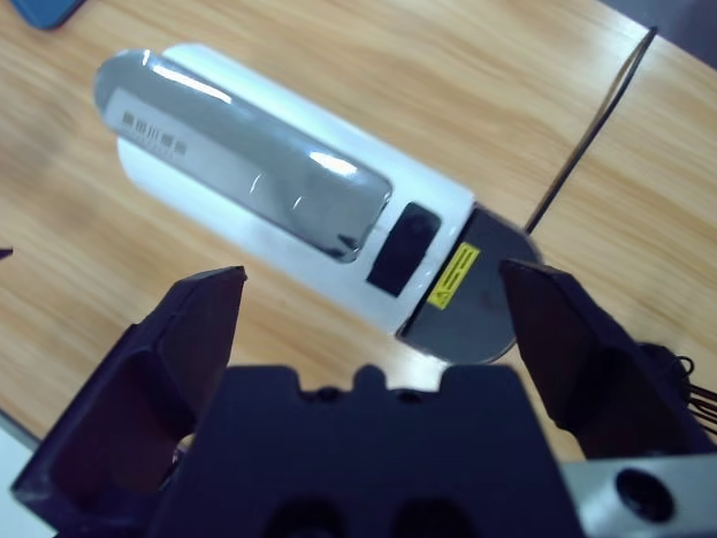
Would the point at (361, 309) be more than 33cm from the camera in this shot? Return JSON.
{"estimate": false}
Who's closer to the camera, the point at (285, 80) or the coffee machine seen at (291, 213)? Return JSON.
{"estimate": "coffee machine seen at (291, 213)"}
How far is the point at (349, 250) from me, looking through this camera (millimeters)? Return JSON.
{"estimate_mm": 178}
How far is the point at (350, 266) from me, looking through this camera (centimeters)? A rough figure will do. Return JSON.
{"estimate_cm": 18}
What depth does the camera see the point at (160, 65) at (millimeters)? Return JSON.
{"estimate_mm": 189}
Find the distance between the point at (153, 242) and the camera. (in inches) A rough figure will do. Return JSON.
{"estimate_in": 17}
